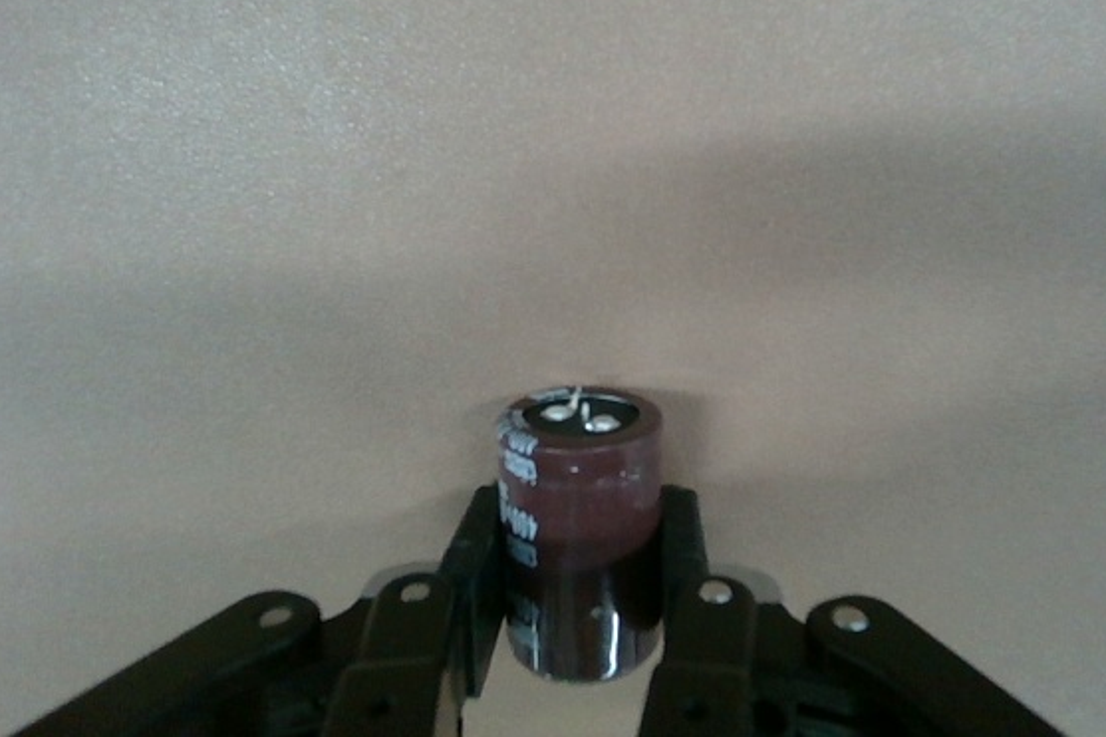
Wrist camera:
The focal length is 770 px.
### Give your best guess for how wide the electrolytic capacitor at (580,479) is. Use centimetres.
2.7

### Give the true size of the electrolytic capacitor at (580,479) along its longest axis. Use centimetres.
5.2

